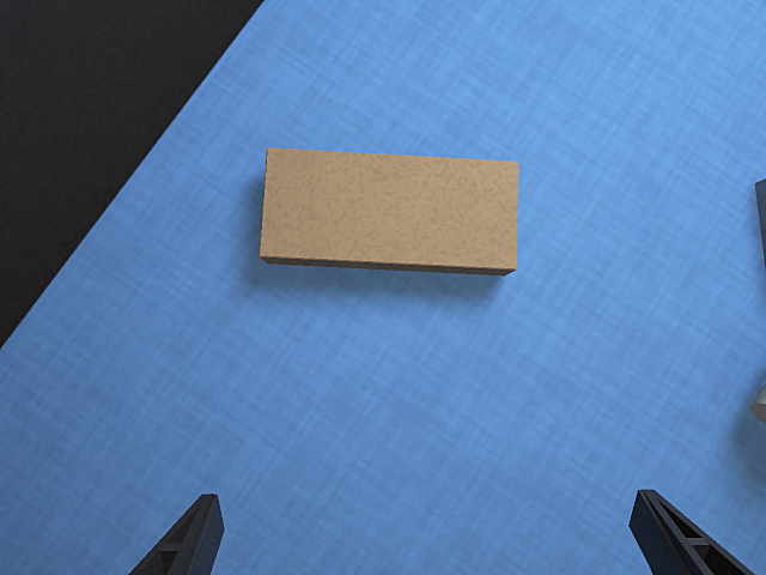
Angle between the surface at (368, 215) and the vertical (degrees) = 90
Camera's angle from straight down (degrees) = 6
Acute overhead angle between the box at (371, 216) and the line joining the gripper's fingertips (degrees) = 3
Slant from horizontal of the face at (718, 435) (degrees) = 0
